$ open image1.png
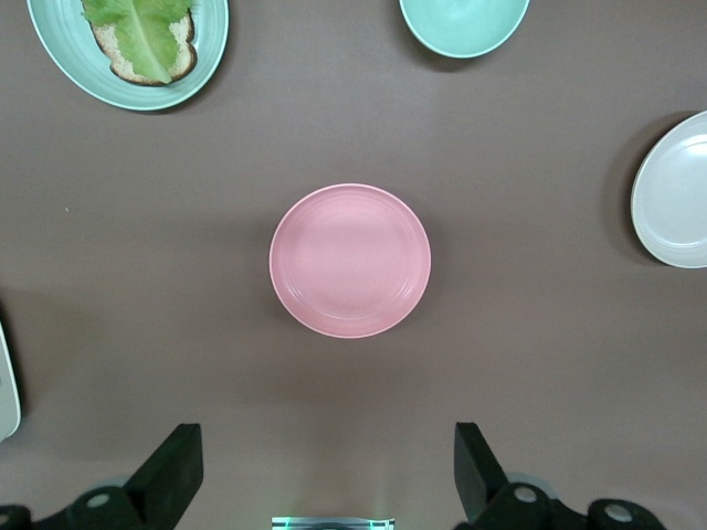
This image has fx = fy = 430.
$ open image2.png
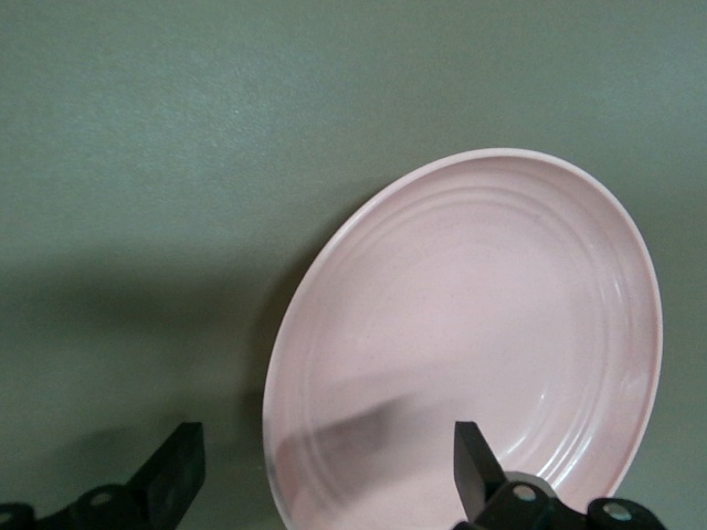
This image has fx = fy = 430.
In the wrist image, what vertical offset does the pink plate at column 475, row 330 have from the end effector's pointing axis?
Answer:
Up by 0.031 m
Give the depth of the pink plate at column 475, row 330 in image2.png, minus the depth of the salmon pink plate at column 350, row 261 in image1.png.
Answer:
-0.354 m
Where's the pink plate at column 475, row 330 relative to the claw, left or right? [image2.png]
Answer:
Right
